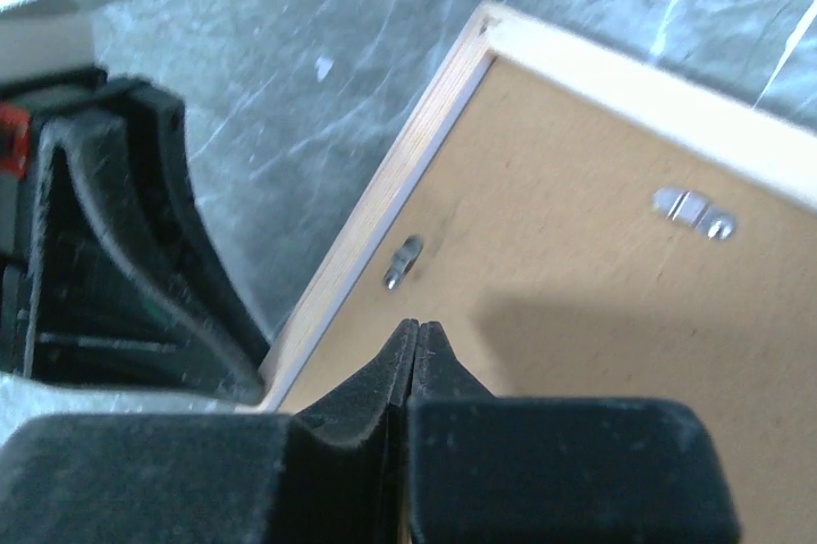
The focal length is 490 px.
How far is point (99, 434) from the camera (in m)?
0.032
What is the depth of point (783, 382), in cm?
12.8
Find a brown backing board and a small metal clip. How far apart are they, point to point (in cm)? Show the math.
Brown backing board: pixel (590, 303), depth ≈ 15.0 cm
Small metal clip: pixel (681, 204), depth ≈ 14.4 cm
Offset across the image ≈ 3.8 cm
Depth offset = 15.0 − 14.4 = 0.6 cm
Distance = √(offset across the image² + depth offset²) = √(3.8² + 0.6²) = 3.8 cm
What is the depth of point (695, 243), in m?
0.141
